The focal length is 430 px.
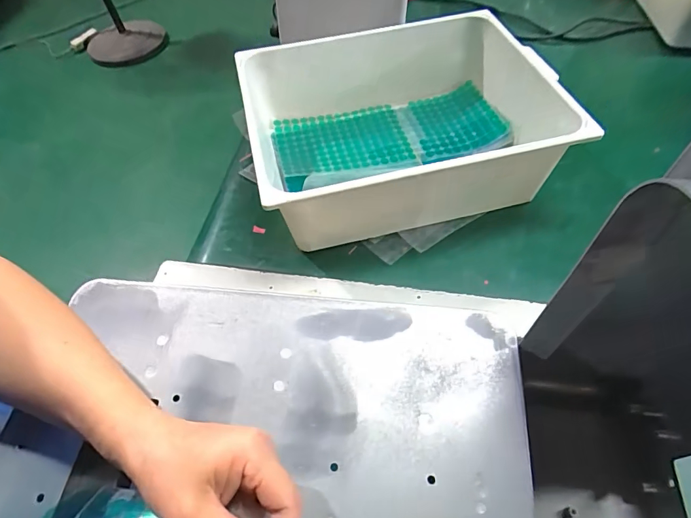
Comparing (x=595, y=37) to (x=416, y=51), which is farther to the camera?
(x=595, y=37)

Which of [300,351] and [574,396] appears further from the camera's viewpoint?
[574,396]

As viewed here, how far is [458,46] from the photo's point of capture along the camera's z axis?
2.067 ft

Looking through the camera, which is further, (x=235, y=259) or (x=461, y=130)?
(x=461, y=130)

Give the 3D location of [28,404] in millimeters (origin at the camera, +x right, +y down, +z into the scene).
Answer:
(-189, 87, 255)

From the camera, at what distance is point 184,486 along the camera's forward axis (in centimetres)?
20.8

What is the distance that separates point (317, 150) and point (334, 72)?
0.433ft

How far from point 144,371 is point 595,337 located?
0.349m

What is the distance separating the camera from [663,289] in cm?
27.2

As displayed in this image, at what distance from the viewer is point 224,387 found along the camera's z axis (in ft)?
0.971

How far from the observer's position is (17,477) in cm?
27.3

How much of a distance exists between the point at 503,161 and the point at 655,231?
0.259 m

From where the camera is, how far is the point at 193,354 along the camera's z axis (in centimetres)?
31.3

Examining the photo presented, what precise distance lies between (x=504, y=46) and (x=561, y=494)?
0.630 m

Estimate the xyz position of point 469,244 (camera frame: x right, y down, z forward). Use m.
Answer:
(0.147, -0.017, 0.506)

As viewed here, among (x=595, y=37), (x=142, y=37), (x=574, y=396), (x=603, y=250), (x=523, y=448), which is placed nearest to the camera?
(x=603, y=250)

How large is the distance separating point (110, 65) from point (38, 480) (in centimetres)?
244.3

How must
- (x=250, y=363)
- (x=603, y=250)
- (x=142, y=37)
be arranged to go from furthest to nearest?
(x=142, y=37), (x=250, y=363), (x=603, y=250)

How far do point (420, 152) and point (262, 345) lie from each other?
0.373 metres

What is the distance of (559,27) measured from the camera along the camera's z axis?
925mm

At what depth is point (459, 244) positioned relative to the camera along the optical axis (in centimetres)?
50.4

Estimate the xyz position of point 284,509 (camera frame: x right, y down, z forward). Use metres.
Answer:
(-0.030, 0.124, 0.211)

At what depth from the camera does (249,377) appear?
300mm
